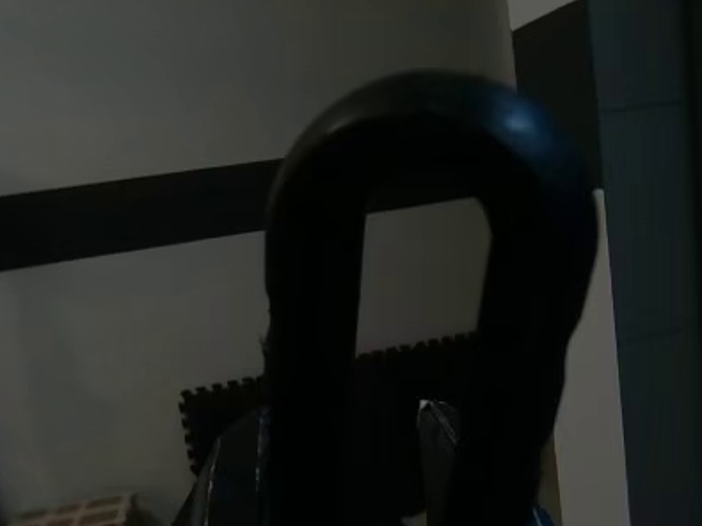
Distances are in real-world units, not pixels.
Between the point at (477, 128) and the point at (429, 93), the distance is 0.7 cm.
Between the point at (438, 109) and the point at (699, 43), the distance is 96.8 cm.
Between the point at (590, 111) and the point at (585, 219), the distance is 89.6 cm.
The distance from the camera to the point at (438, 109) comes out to 8.3 cm.
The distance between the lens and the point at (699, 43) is 92.8 cm.
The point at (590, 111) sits 92.6 cm from the camera.
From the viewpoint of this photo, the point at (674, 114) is 94.0 cm away.
